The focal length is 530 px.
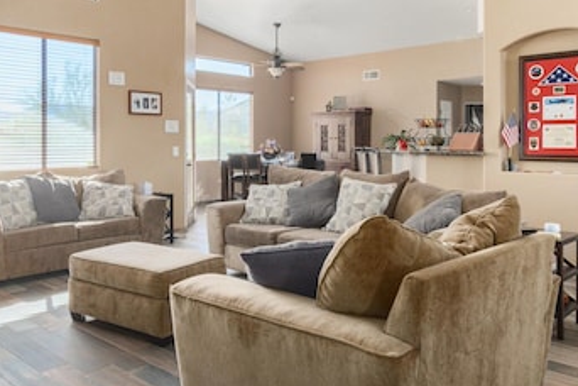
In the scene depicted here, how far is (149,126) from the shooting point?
655 centimetres

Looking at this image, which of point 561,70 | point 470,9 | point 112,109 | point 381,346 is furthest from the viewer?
point 470,9

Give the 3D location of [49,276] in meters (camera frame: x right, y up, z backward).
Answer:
(-2.12, -0.73, -4.78)

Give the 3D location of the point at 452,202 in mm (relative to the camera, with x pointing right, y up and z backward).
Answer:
(1089, -53, -3606)

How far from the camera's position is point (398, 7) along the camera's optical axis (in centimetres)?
857

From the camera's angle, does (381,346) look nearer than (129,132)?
Yes

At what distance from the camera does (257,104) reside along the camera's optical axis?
11.6 meters

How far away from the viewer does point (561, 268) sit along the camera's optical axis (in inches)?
134

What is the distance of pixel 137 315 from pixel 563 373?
2.37 m

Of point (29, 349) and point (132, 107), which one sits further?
point (132, 107)

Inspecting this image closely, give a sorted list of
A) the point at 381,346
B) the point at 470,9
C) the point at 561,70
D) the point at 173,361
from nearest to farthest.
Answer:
the point at 381,346
the point at 173,361
the point at 561,70
the point at 470,9

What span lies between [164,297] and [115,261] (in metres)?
0.48

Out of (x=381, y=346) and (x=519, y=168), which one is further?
(x=519, y=168)

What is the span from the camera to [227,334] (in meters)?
1.96

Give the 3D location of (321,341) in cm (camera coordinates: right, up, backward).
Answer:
(10, -44, -167)

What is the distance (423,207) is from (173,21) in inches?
170

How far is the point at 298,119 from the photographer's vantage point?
40.5 ft

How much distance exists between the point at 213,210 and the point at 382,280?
3.28 m

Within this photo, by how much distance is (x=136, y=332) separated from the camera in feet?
11.3

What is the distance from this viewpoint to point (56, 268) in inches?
188

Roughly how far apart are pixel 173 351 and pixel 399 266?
74.3 inches

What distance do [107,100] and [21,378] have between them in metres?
3.96

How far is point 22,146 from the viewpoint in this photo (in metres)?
5.61
